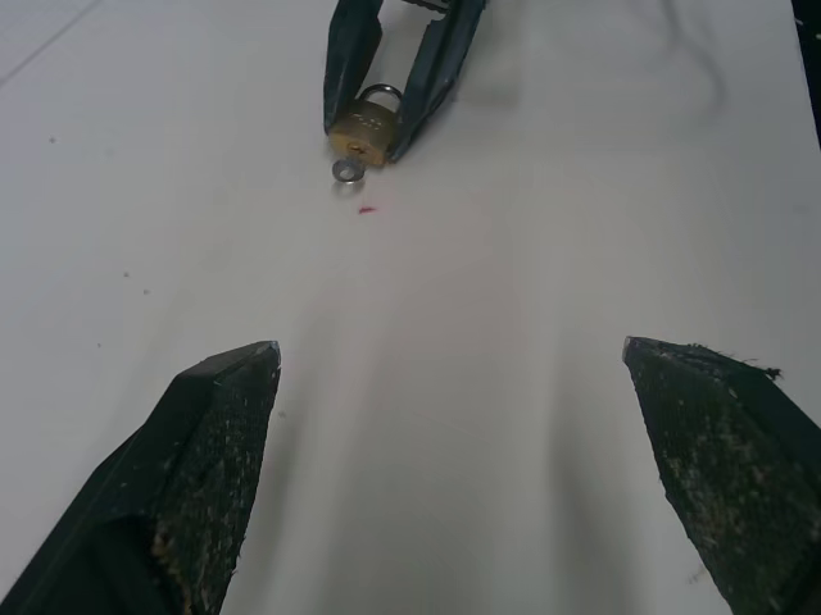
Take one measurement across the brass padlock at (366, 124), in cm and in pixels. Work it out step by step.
Real size ≈ 2.2 cm
Opposite edges: (342, 116), (395, 134)
Size in the image = √((395 − 342)² + (134 − 116)²) = 56 px
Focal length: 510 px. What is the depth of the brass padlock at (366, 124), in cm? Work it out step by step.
Depth = focal length × real size ÷ size in the image = 510 × 2.2 ÷ 56 = 20.0 cm
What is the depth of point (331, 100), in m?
0.197
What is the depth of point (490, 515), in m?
0.135
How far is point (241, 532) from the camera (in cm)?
8.0
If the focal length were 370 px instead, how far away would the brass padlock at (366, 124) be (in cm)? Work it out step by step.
Depth = focal length × real size ÷ size in the image = 370 × 2.2 ÷ 56 = 14.5 cm
